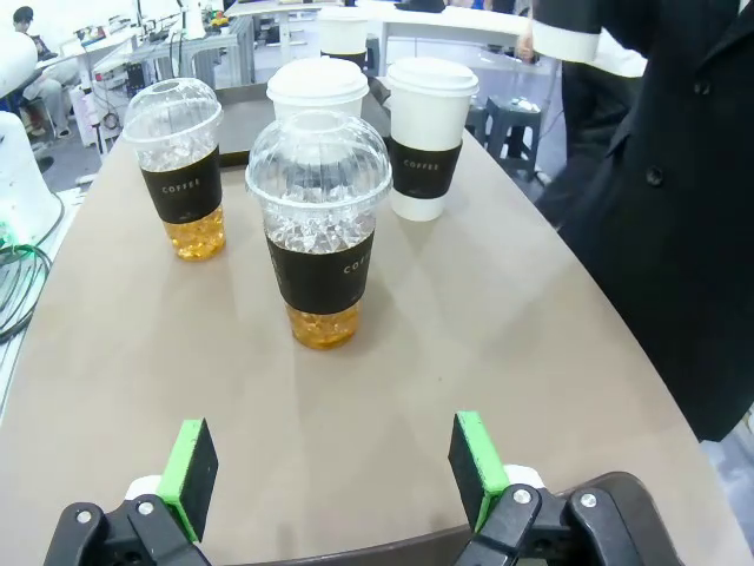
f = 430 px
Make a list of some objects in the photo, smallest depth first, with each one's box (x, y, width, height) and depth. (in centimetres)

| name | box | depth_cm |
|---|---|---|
| clear plastic cup | [246, 111, 145, 238] | 22.5 |
| clear plastic cup | [123, 78, 102, 183] | 29.7 |
| dark serving tray | [216, 84, 174, 83] | 68.4 |
| gray plastic stool | [465, 101, 24, 45] | 202.7 |
| gray plastic stool | [487, 97, 55, 83] | 208.1 |

